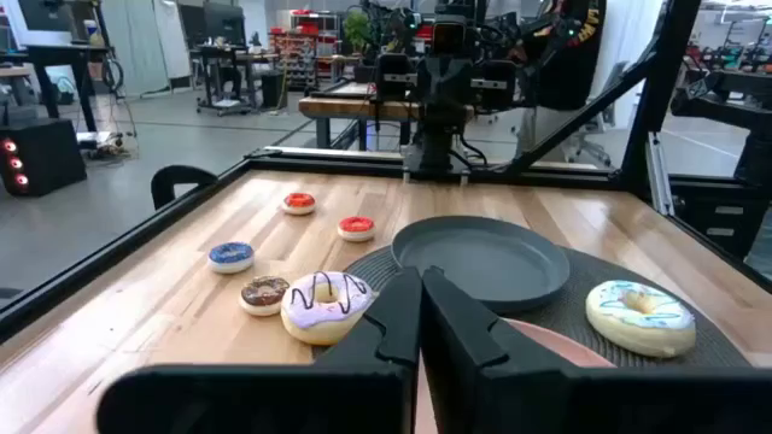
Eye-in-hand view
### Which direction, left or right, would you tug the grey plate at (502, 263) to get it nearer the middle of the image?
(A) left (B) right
(A)

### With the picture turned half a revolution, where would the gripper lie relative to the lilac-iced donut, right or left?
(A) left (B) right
(A)

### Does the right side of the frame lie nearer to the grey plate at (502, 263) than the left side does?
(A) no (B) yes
(B)

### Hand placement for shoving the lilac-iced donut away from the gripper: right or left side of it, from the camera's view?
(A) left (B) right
(B)

